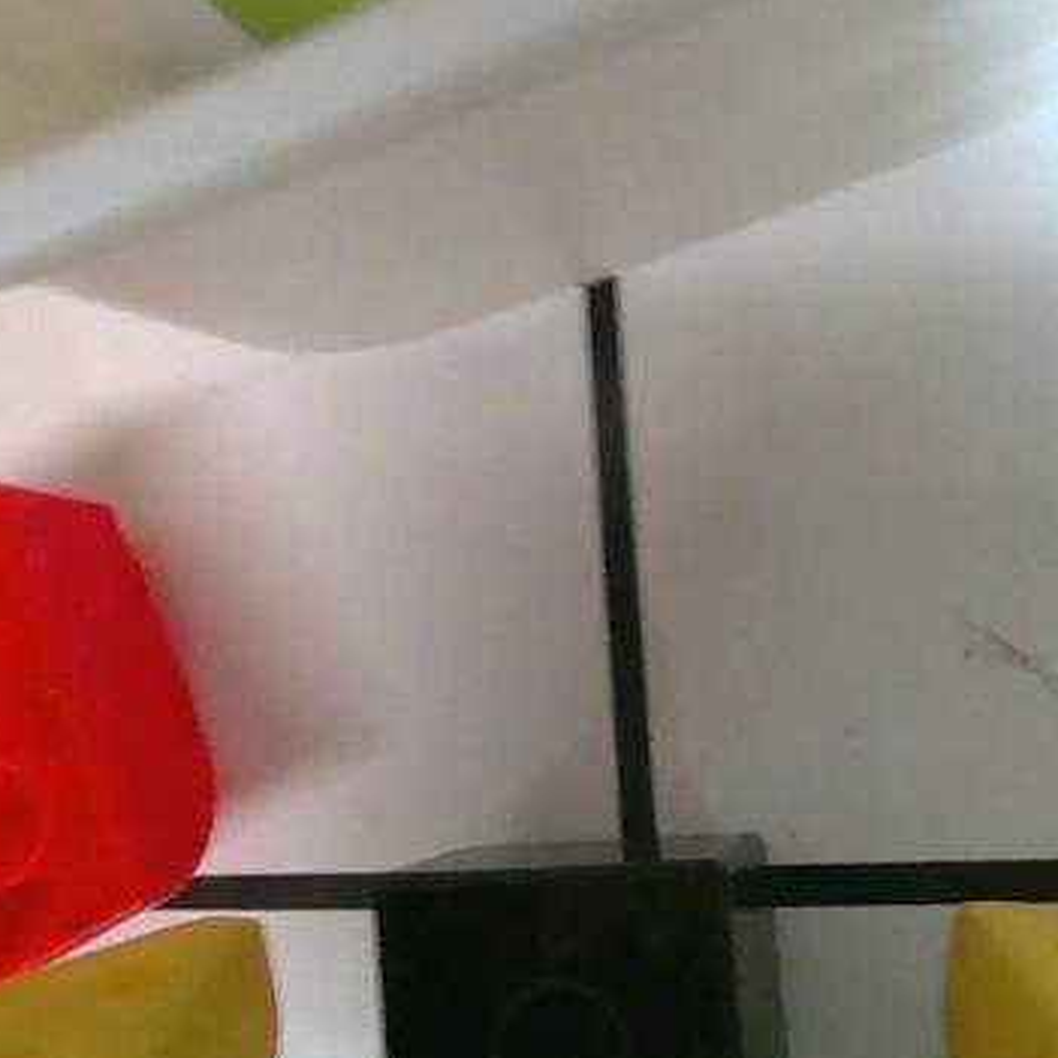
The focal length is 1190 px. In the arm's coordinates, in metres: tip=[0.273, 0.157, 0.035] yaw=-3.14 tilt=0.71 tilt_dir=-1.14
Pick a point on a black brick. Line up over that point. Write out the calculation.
Black brick: pixel (574, 1038)
Going straight down, the gripper lands at: (604, 976)
Gap right in the image ≈ -0.003 m
Gap up in the image ≈ -0.004 m
Image right, in the arm's axes = (cos(yaw), sin(yaw)) = (cos(-3.14), sin(-3.14)) = (-1.000, -0.002)
Image up, in the arm's axes = (-sin(yaw), cos(yaw)) = (0.002, -1.000)
Move = gap right × image right + gap up × image up = -0.003 × (-1.000, -0.002) + (-0.004) × (0.002, -1.000) = (0.003, 0.004) m
Goal = tip + move = (0.273, 0.157) + (0.003, 0.004) = (0.276, 0.161) m
Length of the move = √(0.003² + 0.004²) = 0.005 m
Lined up to begin with (within 0.02 m)? 0.005 < 0.02, so yes
